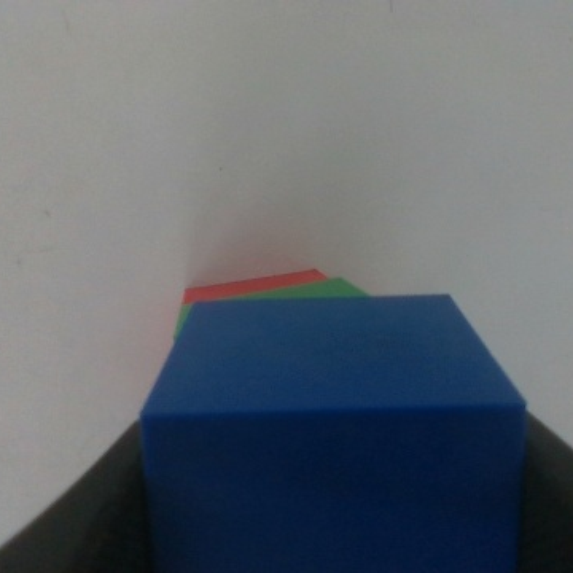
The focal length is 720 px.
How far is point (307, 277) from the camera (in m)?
0.273
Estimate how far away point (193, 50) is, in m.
0.263
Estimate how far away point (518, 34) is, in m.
0.284
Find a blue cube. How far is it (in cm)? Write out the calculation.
Pixel: (333, 416)
Endpoints: (142, 434), (524, 434)
Apparent size = 524 - 142 = 382 px
Physical size ≈ 5.5 cm
Distance from the camera = focal length · physical size / apparent size = 720 · 5.5 / 382 = 10.4 cm
